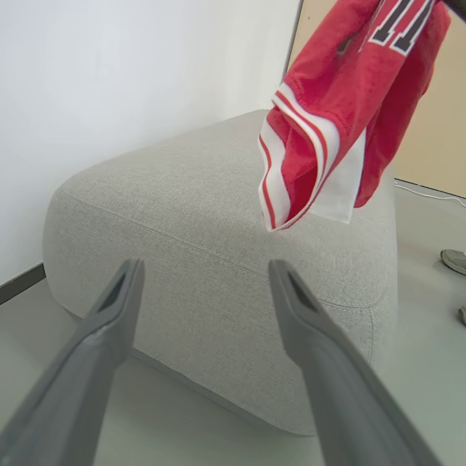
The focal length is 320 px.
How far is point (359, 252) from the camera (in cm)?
42.1
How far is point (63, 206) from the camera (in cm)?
49.4
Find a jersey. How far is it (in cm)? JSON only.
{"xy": [348, 110], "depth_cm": 19.9}
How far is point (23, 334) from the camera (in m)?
0.663
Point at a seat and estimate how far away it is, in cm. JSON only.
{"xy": [199, 214], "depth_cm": 44.3}
